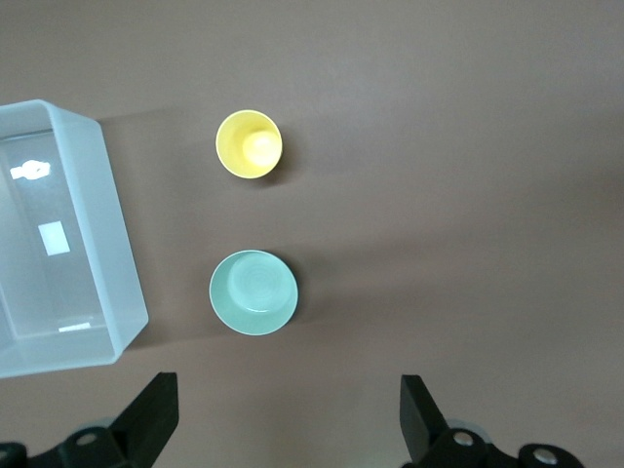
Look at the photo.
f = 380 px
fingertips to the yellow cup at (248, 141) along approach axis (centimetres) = 35.8
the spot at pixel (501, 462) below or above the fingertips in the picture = below
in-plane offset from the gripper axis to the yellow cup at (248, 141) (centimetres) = 8.0 left / 16.1 up
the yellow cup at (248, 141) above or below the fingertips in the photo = above
